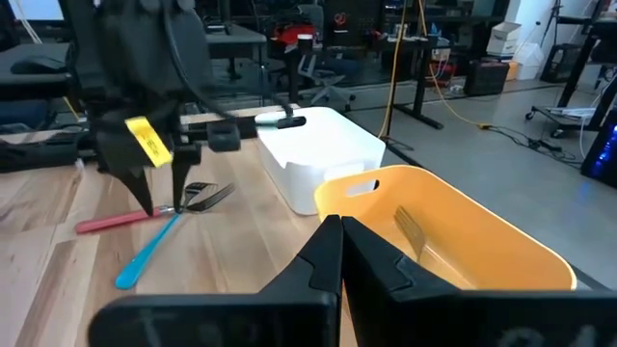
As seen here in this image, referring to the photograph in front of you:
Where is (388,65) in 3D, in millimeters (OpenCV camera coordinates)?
(929, -1368, 3937)

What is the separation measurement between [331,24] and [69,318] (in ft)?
7.353

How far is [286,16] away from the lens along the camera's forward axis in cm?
257.9

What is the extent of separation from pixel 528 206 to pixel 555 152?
104.4 centimetres

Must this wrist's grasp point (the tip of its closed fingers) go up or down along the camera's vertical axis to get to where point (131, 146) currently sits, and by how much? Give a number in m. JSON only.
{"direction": "up", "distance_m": 0.040}

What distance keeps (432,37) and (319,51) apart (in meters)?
1.127

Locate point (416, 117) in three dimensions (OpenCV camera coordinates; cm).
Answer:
(107.3, -59.1, 327.1)

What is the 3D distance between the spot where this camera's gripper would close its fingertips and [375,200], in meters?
0.273

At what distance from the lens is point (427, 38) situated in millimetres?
2689

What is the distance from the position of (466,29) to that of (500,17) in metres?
0.535

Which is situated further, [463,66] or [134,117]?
[463,66]

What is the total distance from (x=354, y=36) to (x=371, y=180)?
2161 mm

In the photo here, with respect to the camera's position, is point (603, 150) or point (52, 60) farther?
point (603, 150)

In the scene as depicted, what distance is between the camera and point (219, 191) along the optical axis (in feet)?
1.516

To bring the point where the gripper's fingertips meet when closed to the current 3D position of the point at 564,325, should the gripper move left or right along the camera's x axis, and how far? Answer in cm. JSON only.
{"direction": "right", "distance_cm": 1.8}

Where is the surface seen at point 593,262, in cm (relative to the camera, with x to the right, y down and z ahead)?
(138.1, 44.2, 153.4)

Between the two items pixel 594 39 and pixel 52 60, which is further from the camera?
pixel 594 39

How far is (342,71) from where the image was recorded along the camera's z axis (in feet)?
11.829

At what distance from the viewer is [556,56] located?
15.282 ft

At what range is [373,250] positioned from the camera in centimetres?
7.7

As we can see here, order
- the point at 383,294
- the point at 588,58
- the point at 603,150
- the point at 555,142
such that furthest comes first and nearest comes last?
1. the point at 588,58
2. the point at 555,142
3. the point at 603,150
4. the point at 383,294

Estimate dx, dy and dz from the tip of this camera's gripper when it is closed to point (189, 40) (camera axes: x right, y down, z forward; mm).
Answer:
(-106, -119, 127)

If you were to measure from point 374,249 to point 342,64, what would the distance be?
12.218 ft

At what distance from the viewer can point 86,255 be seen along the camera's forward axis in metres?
0.341

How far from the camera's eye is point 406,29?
2.738m

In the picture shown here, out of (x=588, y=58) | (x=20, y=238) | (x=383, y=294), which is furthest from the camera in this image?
(x=588, y=58)

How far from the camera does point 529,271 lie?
0.868 feet
